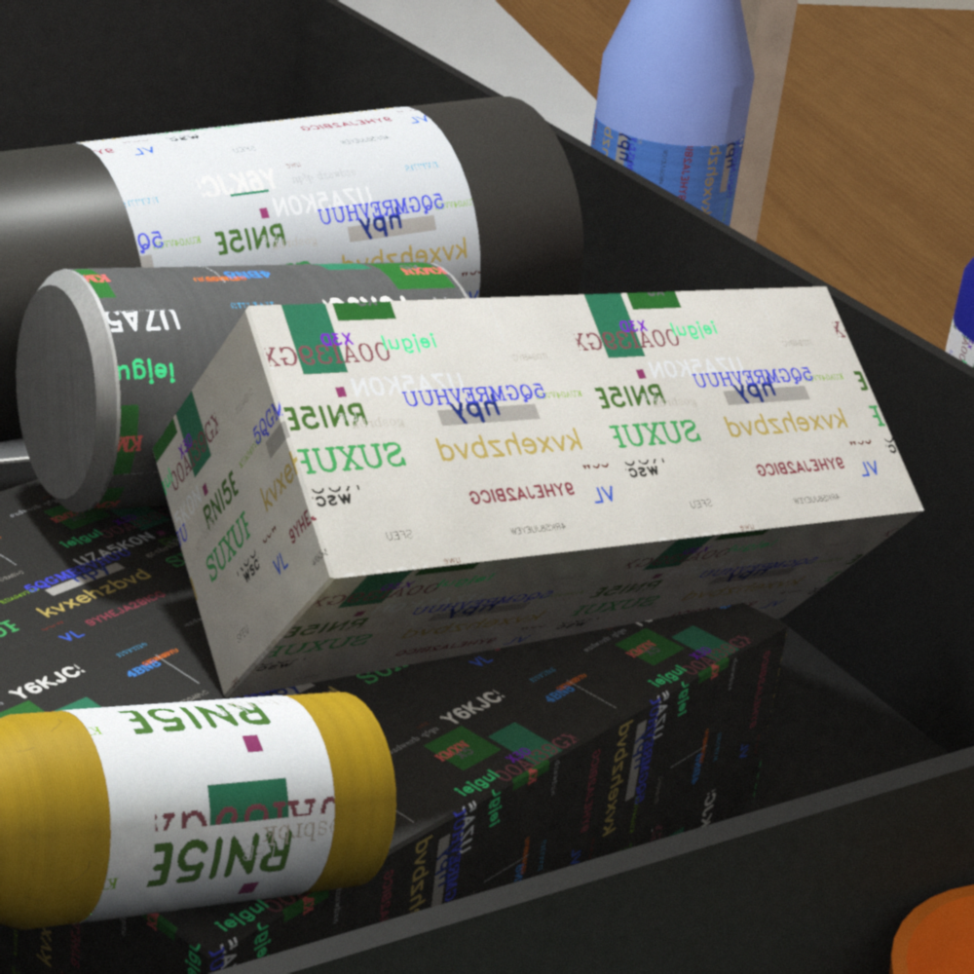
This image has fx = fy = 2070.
The estimated depth of the box at column 517, row 472 from the camera is 0.50m.
Measured point to point, the box at column 517, row 472 and the spot at pixel column 609, row 972 are 0.15m apart.
Measured from the camera, the closer of the spot at pixel column 462, row 33 and the spot at pixel column 828, row 587 is the spot at pixel column 828, row 587.
